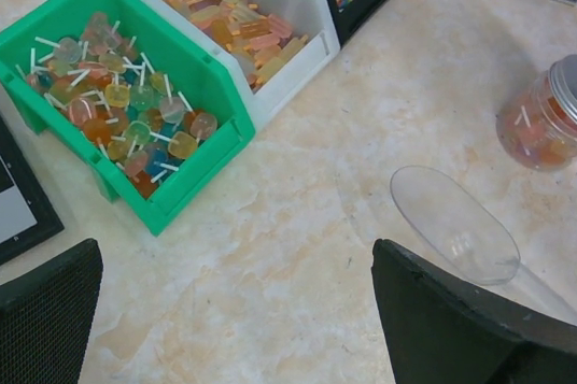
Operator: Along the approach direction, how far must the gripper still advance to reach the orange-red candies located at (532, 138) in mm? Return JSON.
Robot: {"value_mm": 224}
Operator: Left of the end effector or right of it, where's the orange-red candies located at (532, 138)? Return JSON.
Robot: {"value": "right"}
